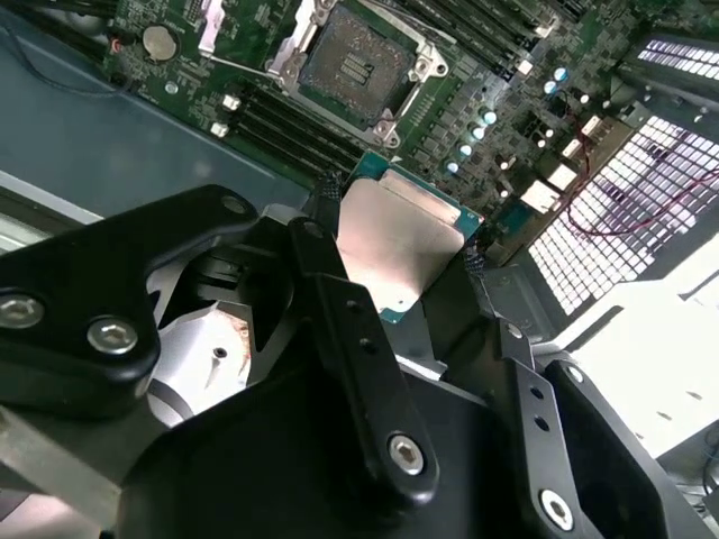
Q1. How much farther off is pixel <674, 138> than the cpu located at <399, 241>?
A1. approximately 3.8 inches

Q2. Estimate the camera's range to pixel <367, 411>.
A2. approximately 2.6 inches

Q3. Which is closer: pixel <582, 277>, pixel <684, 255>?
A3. pixel <684, 255>

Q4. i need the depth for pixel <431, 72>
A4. approximately 11.3 inches

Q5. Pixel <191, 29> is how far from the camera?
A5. approximately 10.8 inches

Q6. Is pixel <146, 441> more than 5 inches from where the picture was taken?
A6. no

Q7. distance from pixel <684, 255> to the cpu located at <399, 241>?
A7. approximately 5.4 inches

